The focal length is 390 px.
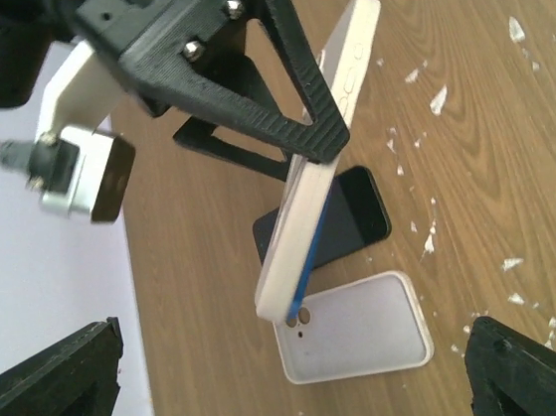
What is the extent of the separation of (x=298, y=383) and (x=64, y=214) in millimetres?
298

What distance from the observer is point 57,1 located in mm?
172

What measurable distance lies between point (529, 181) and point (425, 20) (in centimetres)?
15.9

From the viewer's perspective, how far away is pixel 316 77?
14.6cm

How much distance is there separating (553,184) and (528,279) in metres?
0.067

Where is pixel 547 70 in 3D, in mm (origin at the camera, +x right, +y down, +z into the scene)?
(187, -95, 261)

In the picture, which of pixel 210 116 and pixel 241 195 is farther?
pixel 241 195

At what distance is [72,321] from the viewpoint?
54.0cm

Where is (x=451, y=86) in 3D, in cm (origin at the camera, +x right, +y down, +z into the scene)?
(13.8, -9.6, 30.3)

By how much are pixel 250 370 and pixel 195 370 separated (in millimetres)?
98

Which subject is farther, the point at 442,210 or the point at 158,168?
the point at 158,168

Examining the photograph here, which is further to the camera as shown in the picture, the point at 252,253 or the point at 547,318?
the point at 252,253

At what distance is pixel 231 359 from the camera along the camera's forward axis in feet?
1.464

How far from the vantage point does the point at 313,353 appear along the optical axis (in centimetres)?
36.8

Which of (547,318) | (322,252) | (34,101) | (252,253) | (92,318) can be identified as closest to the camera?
(547,318)

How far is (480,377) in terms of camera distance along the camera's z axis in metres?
0.086

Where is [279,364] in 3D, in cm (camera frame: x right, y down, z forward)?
(0.2, 16.0, 39.9)

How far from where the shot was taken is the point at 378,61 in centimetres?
34.8

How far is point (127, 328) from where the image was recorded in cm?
58.8

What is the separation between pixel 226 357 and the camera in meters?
0.451

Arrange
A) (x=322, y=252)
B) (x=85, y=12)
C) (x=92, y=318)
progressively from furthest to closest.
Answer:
1. (x=92, y=318)
2. (x=322, y=252)
3. (x=85, y=12)

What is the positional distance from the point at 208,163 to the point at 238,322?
198 mm

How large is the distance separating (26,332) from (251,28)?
1.540 ft
